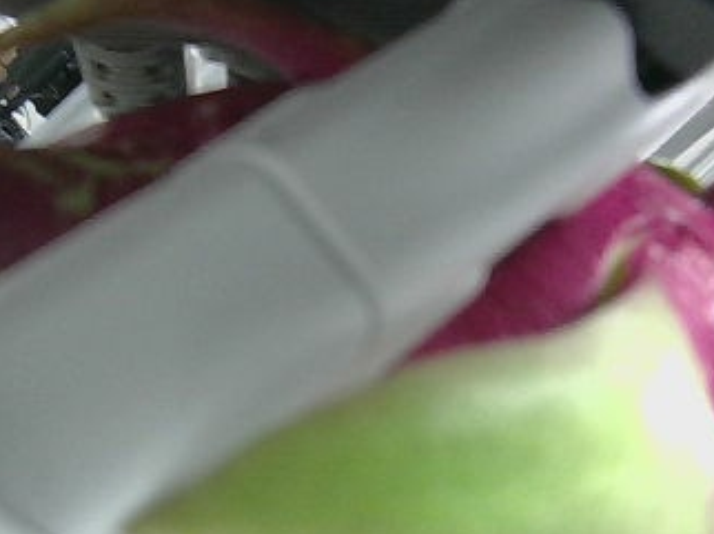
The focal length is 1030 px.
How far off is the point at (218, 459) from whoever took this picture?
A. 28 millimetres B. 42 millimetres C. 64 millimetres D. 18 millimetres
C
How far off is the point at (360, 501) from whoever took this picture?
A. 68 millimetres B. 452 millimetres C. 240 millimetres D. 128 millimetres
A
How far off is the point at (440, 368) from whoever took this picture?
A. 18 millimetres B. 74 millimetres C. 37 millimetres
B
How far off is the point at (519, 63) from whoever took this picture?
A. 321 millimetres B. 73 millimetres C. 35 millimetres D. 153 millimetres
B
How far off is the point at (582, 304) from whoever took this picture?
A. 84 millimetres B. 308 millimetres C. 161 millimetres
A
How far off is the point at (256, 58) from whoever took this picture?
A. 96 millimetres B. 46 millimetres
A
